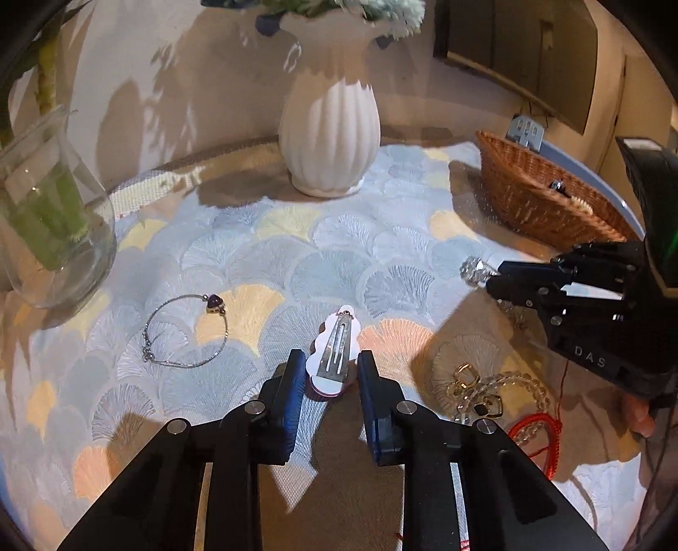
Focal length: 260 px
Please report the distance between the lens and the point at (348, 279).
17.2 centimeters
Order the point at (449, 150) and the point at (457, 458) by distance to the camera: which is closest?
the point at (457, 458)
I wonder if the point at (465, 430) is further away from the camera than the point at (397, 191). (Y/N)
N
From the camera, how far is the point at (159, 369)?
12.4 centimeters
